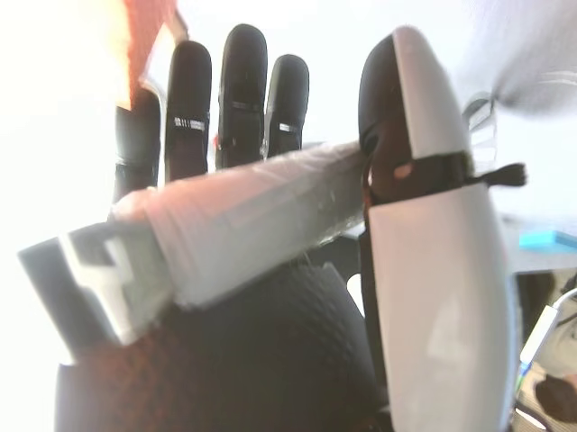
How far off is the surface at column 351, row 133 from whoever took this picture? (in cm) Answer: I'd say 27.5 cm.
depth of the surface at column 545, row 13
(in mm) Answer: Approximately 117 mm.
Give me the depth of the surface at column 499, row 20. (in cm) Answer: It's 12.8 cm away.
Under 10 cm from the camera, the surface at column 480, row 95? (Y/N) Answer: N
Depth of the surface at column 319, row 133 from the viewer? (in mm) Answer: Around 294 mm.
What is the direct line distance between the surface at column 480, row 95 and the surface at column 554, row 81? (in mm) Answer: About 37 mm apart.
